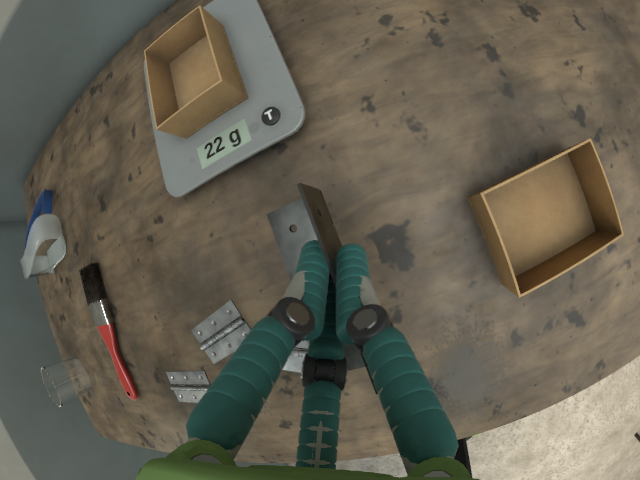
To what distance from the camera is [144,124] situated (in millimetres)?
313

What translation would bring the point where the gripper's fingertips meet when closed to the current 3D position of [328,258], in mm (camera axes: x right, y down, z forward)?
(-2, -8, -7)

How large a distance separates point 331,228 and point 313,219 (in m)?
0.023

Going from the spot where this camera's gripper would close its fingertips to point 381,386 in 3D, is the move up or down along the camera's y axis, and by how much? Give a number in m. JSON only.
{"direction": "down", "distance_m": 0.023}

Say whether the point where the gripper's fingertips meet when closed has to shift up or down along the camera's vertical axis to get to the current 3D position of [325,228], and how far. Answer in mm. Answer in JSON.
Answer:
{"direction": "up", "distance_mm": 21}

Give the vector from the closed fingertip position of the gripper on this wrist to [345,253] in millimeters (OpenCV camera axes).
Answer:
(5, -10, -4)

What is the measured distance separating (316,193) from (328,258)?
36 millimetres

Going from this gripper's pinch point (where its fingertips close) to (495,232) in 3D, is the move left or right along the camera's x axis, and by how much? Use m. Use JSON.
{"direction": "right", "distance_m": 0.116}

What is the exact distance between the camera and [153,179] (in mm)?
312

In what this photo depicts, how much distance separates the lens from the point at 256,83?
24.6cm

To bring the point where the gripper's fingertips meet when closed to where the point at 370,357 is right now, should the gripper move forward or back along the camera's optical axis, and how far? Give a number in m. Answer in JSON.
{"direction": "back", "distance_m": 0.051}

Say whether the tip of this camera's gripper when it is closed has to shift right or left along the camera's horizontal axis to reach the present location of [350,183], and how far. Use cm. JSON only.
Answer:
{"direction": "right", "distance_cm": 2.1}

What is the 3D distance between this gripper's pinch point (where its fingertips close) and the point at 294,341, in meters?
0.049

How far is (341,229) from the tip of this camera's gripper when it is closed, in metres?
0.127

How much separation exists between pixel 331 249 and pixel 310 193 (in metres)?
0.027

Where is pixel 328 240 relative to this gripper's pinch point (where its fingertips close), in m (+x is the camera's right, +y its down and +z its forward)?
(-0.002, -0.015, 0.002)

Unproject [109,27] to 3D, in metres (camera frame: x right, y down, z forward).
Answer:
(-0.312, -0.315, 0.277)

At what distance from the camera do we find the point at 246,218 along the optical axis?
0.278 metres

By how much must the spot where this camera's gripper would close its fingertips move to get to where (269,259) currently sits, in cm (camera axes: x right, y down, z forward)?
(-5.3, 0.3, 14.5)

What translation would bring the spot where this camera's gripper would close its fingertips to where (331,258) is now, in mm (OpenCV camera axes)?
(0, -8, -4)
